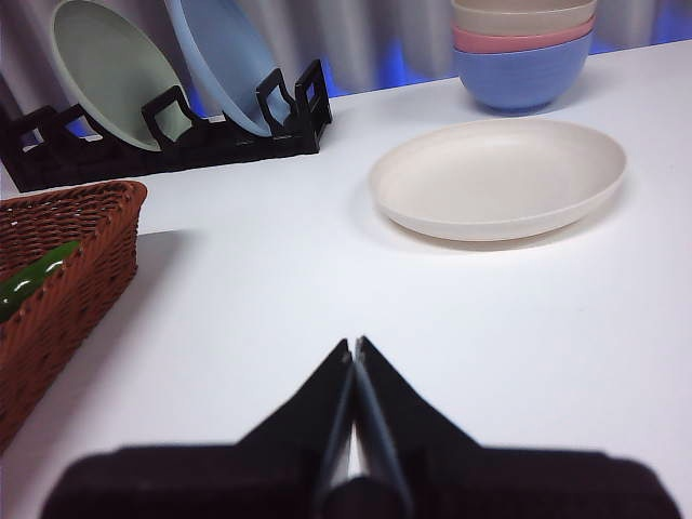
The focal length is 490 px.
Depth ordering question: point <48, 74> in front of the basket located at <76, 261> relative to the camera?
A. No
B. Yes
A
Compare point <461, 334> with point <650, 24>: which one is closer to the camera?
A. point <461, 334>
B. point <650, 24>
A
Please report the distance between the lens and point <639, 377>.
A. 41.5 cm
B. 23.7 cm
B
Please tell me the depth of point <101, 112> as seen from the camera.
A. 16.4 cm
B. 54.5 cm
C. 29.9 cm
B
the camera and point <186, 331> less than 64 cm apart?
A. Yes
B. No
A
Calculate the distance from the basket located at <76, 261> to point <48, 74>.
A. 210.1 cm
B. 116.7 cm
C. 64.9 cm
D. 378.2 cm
C
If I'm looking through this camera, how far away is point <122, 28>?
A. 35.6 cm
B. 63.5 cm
B
